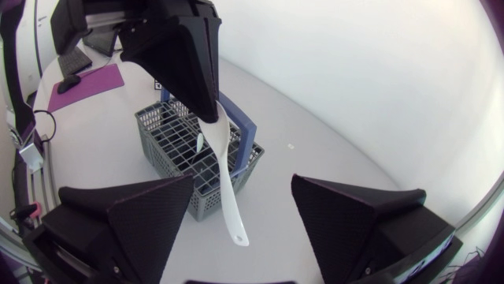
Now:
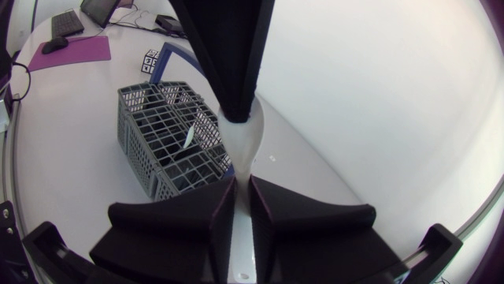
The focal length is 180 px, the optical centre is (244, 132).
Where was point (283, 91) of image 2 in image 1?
[293, 79]
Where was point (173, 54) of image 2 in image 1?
hidden
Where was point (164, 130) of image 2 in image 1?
[179, 140]
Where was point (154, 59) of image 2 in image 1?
hidden
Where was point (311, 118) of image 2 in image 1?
[325, 100]
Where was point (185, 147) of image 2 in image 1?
[198, 152]
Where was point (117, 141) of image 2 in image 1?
[144, 156]
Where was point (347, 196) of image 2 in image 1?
[372, 172]
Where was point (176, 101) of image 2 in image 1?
[187, 112]
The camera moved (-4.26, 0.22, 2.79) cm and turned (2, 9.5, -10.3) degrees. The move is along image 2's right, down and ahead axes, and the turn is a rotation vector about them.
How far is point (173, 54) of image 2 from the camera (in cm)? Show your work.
Same point in image 1: hidden, so can't triangulate
Estimated depth ≈ 69.0 cm
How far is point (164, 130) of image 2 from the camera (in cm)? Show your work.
Same point in image 1: (179, 140)
Lens distortion: too large to triangulate
Estimated depth ≈ 23.7 cm
